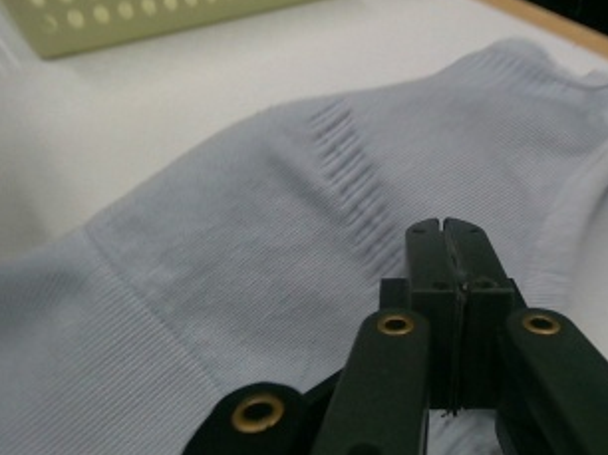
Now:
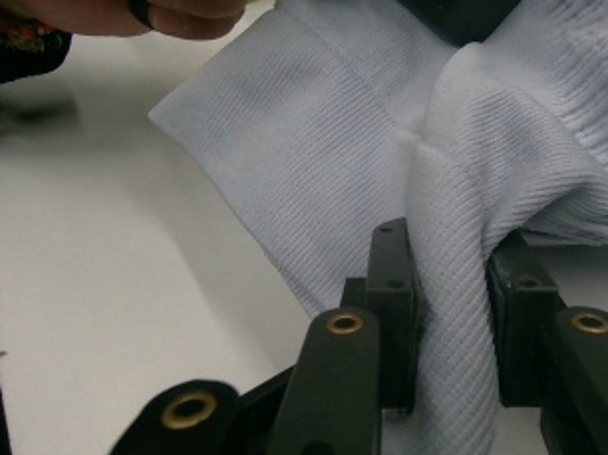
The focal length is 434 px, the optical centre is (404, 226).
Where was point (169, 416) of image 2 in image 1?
on the gripper
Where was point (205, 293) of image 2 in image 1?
out of view
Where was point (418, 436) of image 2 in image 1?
out of view
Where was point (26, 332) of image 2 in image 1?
out of view
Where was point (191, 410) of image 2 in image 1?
on the gripper
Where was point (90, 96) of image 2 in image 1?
out of view
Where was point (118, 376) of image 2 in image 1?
out of view
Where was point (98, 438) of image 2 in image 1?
out of view
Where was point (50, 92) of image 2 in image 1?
out of view
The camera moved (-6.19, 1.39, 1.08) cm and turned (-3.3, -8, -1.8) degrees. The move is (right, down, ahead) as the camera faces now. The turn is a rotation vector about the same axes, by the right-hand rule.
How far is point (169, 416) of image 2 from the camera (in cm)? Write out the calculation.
Match in image 1: it moves with the camera, so can't triangulate
Estimated depth ~ 5.5 cm
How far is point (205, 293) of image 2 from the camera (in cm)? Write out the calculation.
Match in image 1: out of view, so can't triangulate
Estimated depth ~ 15.4 cm
